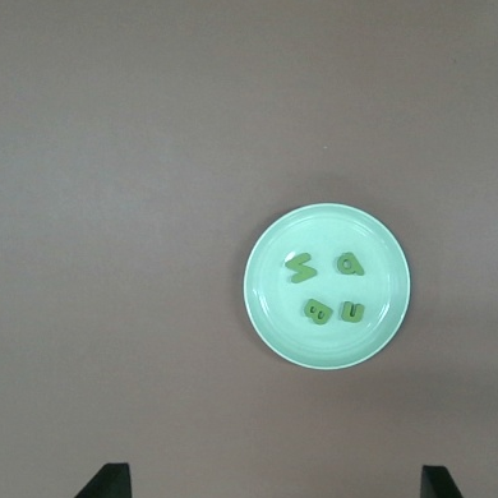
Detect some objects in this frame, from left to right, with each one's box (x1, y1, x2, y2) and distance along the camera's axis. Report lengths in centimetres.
mint green plate: [244, 203, 410, 369]; 61.4 cm
green letter: [285, 253, 318, 283]; 60.6 cm
green letter: [304, 299, 333, 326]; 61.1 cm
green letter: [337, 252, 365, 276]; 60.9 cm
green letter: [341, 301, 365, 323]; 61.3 cm

